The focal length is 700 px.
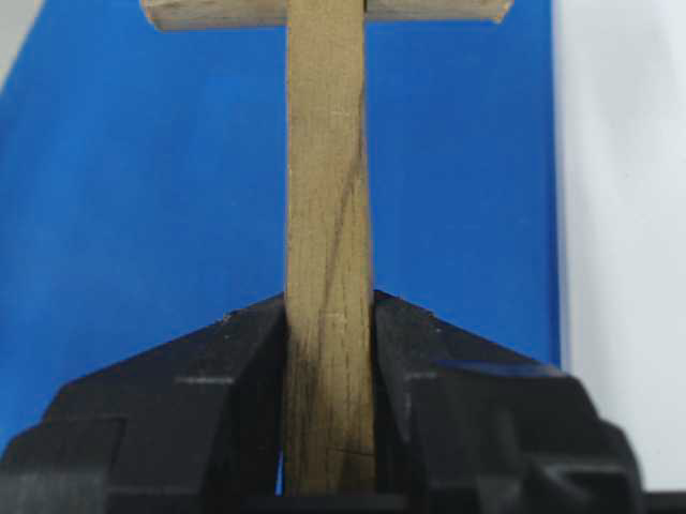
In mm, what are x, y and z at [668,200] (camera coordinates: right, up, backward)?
(149, 30, -315)

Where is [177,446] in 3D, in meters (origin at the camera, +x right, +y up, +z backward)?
(-0.016, -0.018, -0.071)

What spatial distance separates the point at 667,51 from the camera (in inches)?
14.10

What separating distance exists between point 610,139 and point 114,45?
0.899 feet

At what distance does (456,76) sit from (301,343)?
10.63 inches

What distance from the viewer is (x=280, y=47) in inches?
15.19

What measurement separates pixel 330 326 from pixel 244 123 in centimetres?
25.1

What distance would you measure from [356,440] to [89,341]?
0.21 metres

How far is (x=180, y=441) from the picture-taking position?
0.07 m

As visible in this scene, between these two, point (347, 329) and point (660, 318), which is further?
point (660, 318)

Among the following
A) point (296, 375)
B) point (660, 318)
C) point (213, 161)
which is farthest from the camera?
point (213, 161)

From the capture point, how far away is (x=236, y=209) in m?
0.33

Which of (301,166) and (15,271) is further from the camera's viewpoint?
(15,271)

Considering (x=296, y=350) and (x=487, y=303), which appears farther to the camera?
(x=487, y=303)

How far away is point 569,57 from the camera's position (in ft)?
1.19

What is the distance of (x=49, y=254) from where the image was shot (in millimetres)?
330

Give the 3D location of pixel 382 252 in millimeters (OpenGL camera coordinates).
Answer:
(20, 7, -317)

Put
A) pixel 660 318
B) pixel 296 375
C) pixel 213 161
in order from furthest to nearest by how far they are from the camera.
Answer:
pixel 213 161 → pixel 660 318 → pixel 296 375

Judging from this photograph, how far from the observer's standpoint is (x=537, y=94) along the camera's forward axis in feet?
1.16

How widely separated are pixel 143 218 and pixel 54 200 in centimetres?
4.9

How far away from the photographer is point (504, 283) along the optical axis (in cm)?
30.4

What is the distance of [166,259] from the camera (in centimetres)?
32.3

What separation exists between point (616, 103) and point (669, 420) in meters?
0.16
